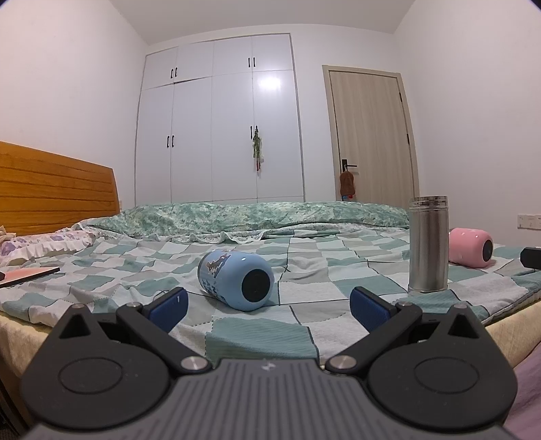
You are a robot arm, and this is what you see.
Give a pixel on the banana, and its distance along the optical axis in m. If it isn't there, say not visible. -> not visible
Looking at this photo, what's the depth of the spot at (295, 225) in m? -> Approximately 1.14 metres.
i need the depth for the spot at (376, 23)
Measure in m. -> Approximately 2.16 metres.
